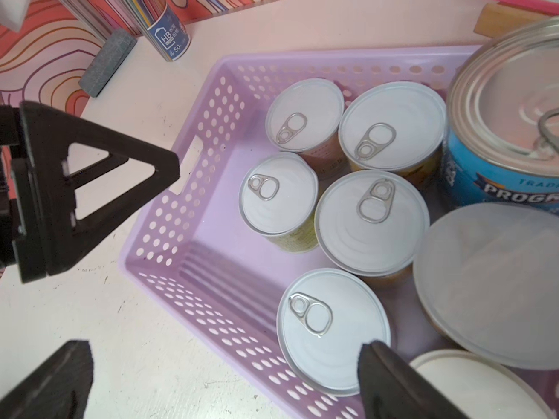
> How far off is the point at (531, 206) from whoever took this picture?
17.7 cm.
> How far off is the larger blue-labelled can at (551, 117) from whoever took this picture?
16.6 cm.
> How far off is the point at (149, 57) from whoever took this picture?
56.3 cm.
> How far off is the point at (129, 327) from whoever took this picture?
35.1 cm.
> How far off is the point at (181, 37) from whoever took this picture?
48.9 cm.
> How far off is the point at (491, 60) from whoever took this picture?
18.1 cm.
